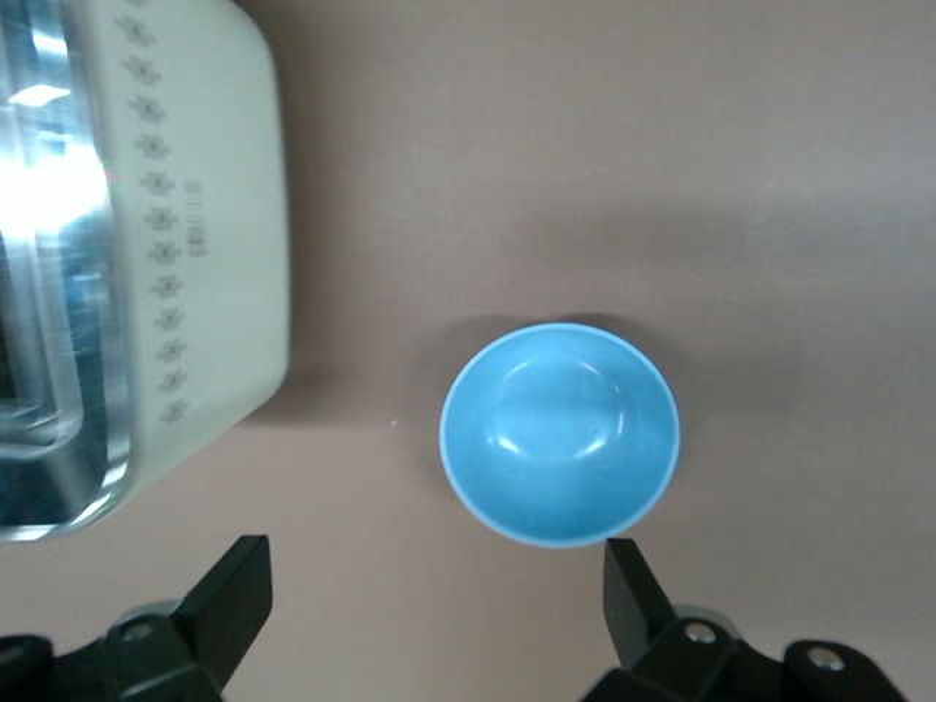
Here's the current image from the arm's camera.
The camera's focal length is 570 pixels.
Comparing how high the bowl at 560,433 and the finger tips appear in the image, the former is higher.
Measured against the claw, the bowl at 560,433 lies right.
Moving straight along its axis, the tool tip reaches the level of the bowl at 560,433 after 8 inches.
